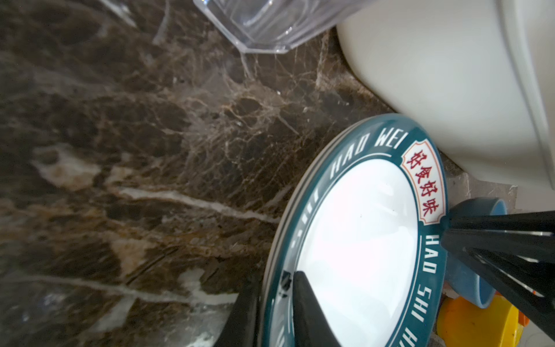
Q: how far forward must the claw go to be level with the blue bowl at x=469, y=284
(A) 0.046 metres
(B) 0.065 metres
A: B
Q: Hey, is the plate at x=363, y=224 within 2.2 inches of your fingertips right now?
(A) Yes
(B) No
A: B
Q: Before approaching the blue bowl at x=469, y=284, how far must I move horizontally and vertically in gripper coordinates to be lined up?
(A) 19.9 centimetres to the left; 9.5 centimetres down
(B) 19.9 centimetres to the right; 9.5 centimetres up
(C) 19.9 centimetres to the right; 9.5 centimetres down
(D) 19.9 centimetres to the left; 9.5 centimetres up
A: C
